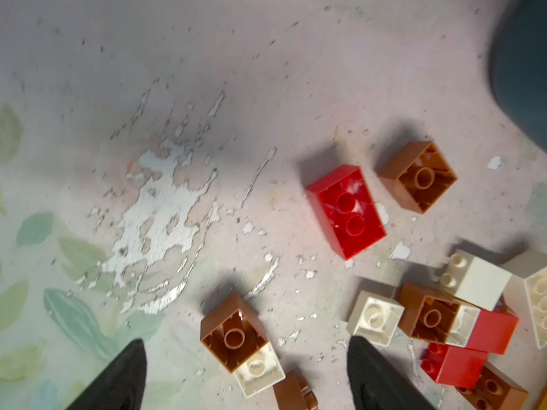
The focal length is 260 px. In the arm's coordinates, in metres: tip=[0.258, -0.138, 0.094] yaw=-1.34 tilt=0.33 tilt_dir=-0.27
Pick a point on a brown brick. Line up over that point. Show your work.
Brown brick: at (232, 334)
Where the gripper would land: (223, 250)
Error right in the picture ~ 0.005 m
Error up in the picture ~ -0.048 m
Picture right, in the arm's axes = (cos(yaw), sin(yaw)) = (cos(-1.34), sin(-1.34)) = (0.229, -0.973)
Picture up, in the arm's axes = (-sin(yaw), cos(yaw)) = (0.973, 0.229)
Move = error right * picture right + error up * picture up = 0.005 * (0.229, -0.973) + (-0.048) * (0.973, 0.229) = (-0.046, -0.016) m
New position = tip + move = (0.258, -0.138) + (-0.046, -0.016) = (0.212, -0.154) m
Distance to move = sqrt((-0.046)**2 + (-0.016)**2) = 0.049 m
Already lined up (within 0.02 m)? 0.049 >= 0.02, so no
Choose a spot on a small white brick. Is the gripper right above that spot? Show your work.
Small white brick: at (260, 371)
Where the gripper would land: (223, 250)
Error right in the picture ~ 0.028 m
Error up in the picture ~ -0.093 m
Picture right, in the arm's axes = (cos(yaw), sin(yaw)) = (cos(-1.34), sin(-1.34)) = (0.229, -0.973)
Picture up, in the arm's axes = (-sin(yaw), cos(yaw)) = (0.973, 0.229)
Move = error right * picture right + error up * picture up = 0.028 * (0.229, -0.973) + (-0.093) * (0.973, 0.229) = (-0.084, -0.049) m
New position = tip + move = (0.258, -0.138) + (-0.084, -0.049) = (0.174, -0.187) m
Distance to move = sqrt((-0.084)**2 + (-0.049)**2) = 0.097 m
Lined up (within 0.02 m)? 0.097 >= 0.02, so no
